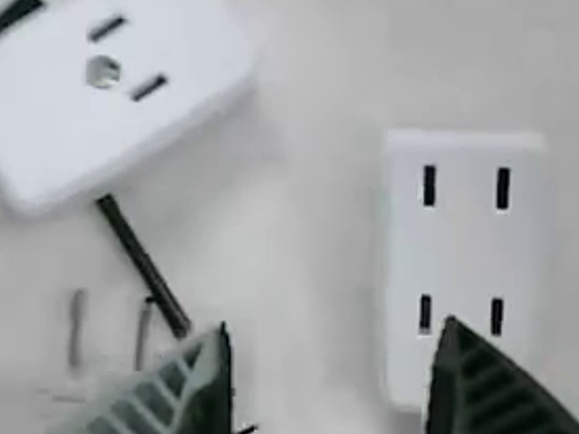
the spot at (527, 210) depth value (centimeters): 17
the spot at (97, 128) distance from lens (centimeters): 17
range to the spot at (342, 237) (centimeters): 18
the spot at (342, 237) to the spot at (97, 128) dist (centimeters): 5
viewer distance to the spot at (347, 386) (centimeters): 18
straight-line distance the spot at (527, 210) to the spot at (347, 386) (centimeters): 5
